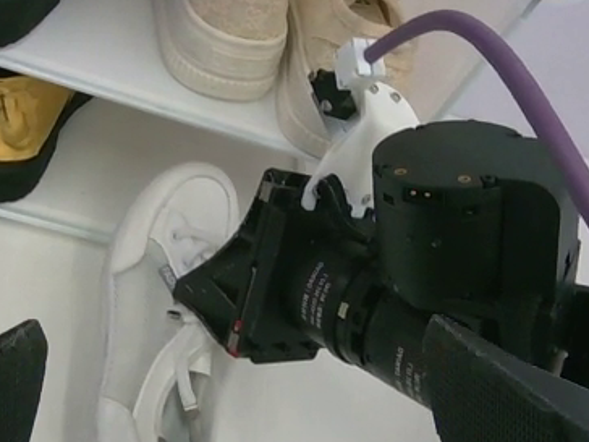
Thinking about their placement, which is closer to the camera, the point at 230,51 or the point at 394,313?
the point at 394,313

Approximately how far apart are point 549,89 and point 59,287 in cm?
60.9

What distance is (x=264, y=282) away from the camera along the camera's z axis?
0.309 m

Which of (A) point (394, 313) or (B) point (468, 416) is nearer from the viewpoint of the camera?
(B) point (468, 416)

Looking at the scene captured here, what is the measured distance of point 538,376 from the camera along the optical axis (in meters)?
0.108

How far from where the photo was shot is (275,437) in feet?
1.489

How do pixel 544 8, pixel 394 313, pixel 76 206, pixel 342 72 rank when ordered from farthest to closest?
pixel 544 8
pixel 76 206
pixel 342 72
pixel 394 313

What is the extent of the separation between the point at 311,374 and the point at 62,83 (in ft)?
0.932

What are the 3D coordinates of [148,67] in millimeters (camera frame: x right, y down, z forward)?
(-94, -98, 404)

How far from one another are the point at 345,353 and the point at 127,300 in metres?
0.165

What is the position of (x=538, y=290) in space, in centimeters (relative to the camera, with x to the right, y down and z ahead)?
(8.3, 2.4, 22.4)

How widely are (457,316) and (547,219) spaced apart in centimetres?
5.0

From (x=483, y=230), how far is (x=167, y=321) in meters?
0.229

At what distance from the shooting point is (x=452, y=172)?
8.55 inches

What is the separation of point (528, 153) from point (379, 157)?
49 mm

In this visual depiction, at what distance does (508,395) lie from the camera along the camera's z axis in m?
0.105

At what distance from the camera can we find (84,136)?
0.530 meters

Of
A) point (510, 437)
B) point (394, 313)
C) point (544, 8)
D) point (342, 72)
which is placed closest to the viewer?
point (510, 437)

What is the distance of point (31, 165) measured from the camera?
45.2 centimetres

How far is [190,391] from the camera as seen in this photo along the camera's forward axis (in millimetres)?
388

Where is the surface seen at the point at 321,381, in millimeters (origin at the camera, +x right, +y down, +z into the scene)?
(20, 126, 499)

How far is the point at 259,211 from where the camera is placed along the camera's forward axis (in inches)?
13.06

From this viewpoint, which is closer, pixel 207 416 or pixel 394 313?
pixel 394 313
